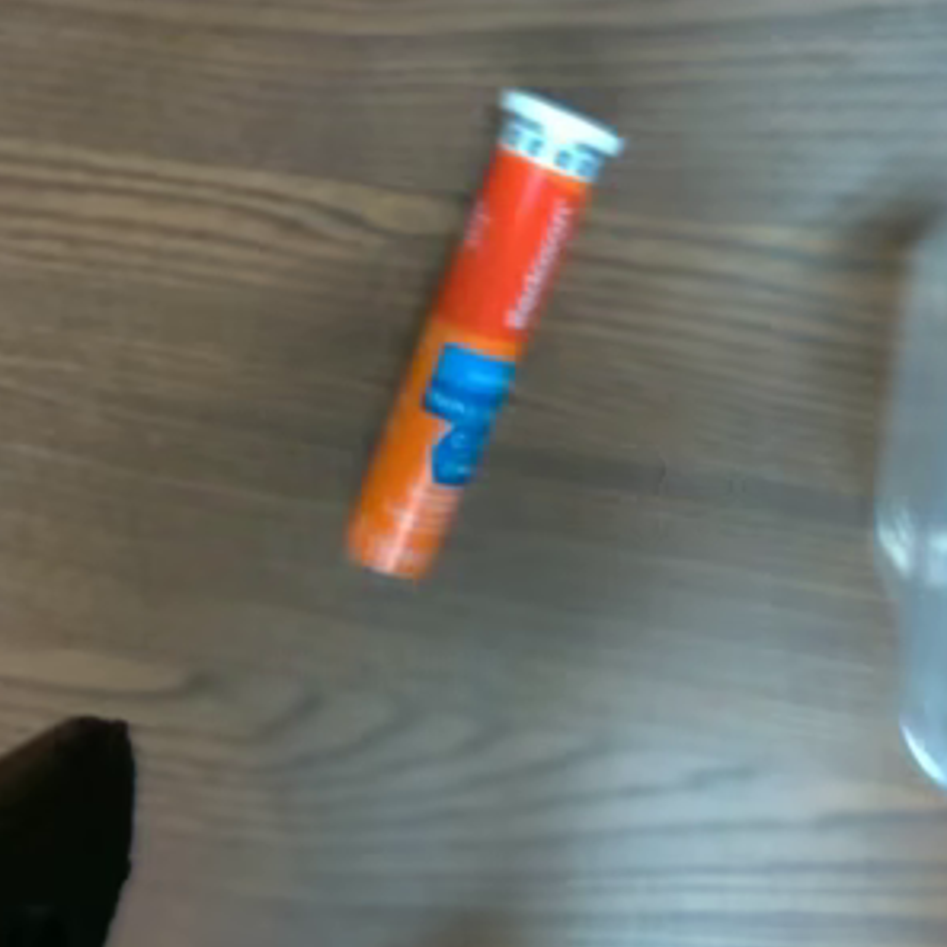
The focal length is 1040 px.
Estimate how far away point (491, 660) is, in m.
0.326
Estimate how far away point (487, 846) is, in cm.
34.0
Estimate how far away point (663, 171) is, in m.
0.291
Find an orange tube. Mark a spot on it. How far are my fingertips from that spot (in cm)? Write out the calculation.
Where the fingertips would meet: pixel (560, 778), depth ≈ 9.5 cm
Orange tube: pixel (555, 148), depth ≈ 26.3 cm
Ahead = object depth - fingertip depth = 26.3 - 9.5 = 16.8 cm
Right of the fingertips ≈ -0.3 cm
Down from the fingertips ≈ -10.0 cm
Distance = sqrt(ahead^2 + right^2 + down^2) = sqrt(16.8^2 + (-0.3)^2 + (-10.0)^2) = 19.6 cm
